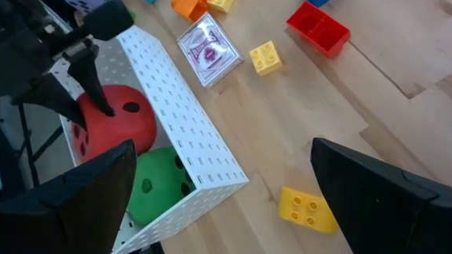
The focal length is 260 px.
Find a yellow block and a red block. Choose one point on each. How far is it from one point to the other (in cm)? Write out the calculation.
Yellow block: pixel (304, 210), depth ≈ 27.2 cm
Red block: pixel (321, 31), depth ≈ 28.1 cm
Gap in the image plane ≈ 19.4 cm
Depth gap = 28.1 - 27.2 = 0.9 cm
Total distance = sqrt(gap in the image plane^2 + depth gap^2) = sqrt(19.4^2 + 0.9^2) = 19.4 cm
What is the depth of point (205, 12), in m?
0.400
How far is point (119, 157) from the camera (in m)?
0.088
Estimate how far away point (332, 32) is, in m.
0.274
